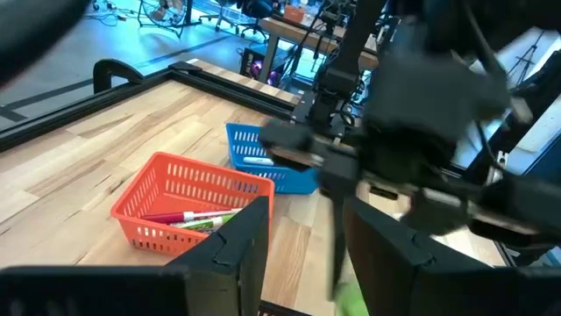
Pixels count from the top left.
Swinging the camera to the right, is the pink marker located at [184, 216] lost from view earlier or later than the middle of the current shot?
(A) earlier
(B) later
-> A
Which way should the camera pan to bring the pink marker located at [184, 216] to the centre of the view, left or right?
(A) right
(B) left
-> B
